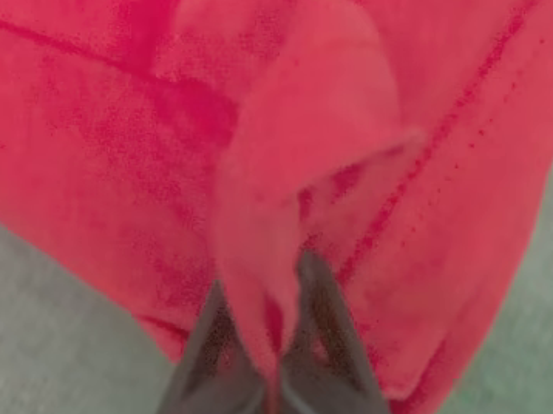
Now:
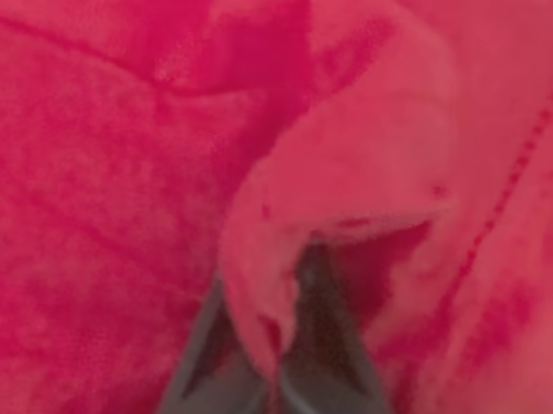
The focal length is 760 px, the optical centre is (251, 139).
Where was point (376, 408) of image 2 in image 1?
on the gripper
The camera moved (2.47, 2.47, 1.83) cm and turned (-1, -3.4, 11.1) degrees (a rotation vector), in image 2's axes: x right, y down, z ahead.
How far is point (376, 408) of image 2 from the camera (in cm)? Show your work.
In image 1: it moves with the camera, so can't triangulate
Depth ~ 7.3 cm
